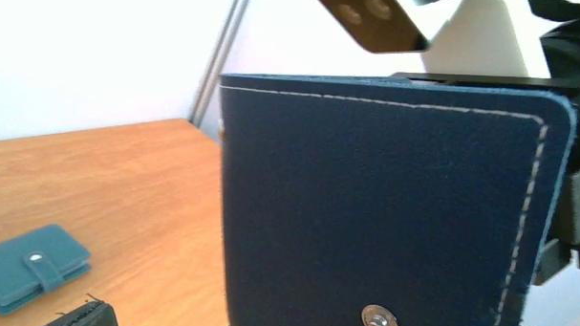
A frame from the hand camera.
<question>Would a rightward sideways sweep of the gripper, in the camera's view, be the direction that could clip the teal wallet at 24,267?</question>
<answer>No</answer>
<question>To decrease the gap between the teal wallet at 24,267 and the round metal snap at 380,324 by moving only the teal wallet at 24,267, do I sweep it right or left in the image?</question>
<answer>Right</answer>
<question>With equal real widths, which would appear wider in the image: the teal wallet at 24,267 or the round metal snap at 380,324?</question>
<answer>The round metal snap</answer>
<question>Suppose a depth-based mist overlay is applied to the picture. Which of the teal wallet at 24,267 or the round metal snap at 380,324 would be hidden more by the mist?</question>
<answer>The teal wallet</answer>
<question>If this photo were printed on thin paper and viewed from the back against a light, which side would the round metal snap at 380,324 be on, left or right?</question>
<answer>Left</answer>
